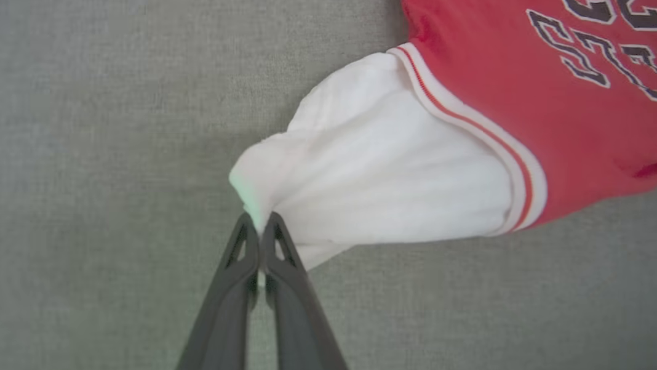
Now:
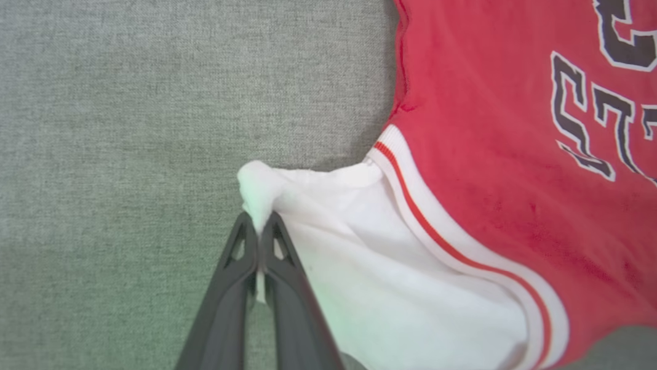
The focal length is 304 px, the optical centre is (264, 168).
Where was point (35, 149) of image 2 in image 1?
[173, 226]
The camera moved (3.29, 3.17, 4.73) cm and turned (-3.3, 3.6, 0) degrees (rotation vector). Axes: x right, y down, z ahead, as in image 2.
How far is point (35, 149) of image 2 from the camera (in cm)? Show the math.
In image 1: (173, 226)
Lens distortion: small
Corrected for the turn = (173, 226) rotated by (3.3, -3.6, 0) degrees = (153, 209)
Shift in x = 153 − 35 = 118 px
Pixels from centre = 153 − 264 = -111 px
Depth = (focal length × move right − pixels from centre × move ahead) / shift = (304 × 3.29 − (-111) × 4.73) / 118 = (1000.16 − (-525.03)) / 118 = 1525.19 / 118 = 12.9 cm
